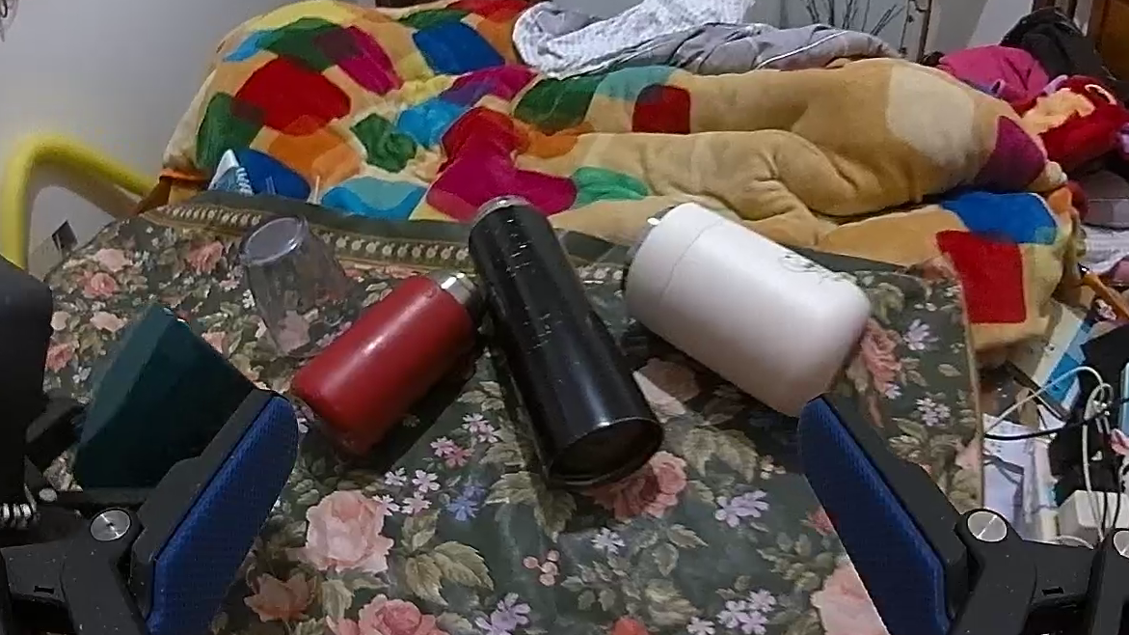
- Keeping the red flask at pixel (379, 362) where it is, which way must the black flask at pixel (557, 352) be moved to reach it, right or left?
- Left
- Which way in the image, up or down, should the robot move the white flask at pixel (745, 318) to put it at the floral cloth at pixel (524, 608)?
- Down
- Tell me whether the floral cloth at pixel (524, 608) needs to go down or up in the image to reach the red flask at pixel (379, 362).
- Up
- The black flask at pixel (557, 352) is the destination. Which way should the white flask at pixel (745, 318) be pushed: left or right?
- Left
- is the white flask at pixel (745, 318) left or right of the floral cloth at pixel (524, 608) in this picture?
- Right
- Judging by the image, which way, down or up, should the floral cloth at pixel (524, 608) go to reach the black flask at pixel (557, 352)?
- Up
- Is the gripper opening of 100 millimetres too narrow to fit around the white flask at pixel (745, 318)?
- No
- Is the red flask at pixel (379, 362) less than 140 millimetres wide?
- Yes
